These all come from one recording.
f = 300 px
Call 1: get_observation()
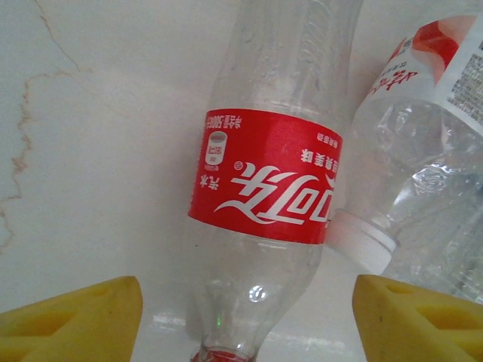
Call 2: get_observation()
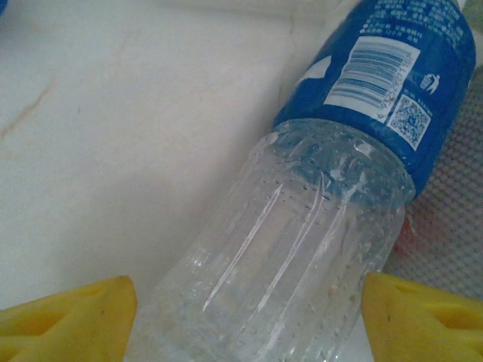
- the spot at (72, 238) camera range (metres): 0.113
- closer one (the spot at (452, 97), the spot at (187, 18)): spot at (452, 97)
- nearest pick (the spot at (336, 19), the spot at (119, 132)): spot at (119, 132)
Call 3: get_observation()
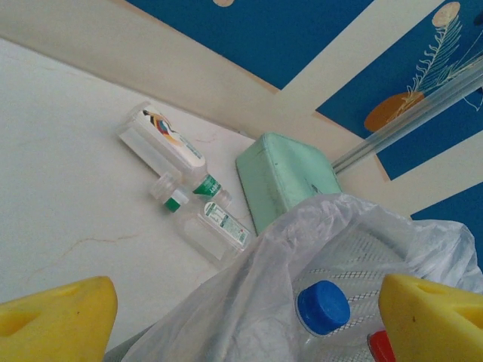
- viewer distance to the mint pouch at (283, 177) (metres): 0.538
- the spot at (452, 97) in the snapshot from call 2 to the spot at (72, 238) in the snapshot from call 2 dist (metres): 0.148
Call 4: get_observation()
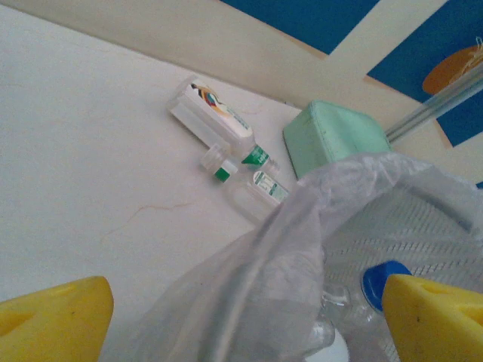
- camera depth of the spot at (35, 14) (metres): 0.451
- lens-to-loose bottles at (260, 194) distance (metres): 0.424
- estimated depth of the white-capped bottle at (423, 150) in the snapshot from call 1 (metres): 0.129
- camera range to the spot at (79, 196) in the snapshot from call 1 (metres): 0.147
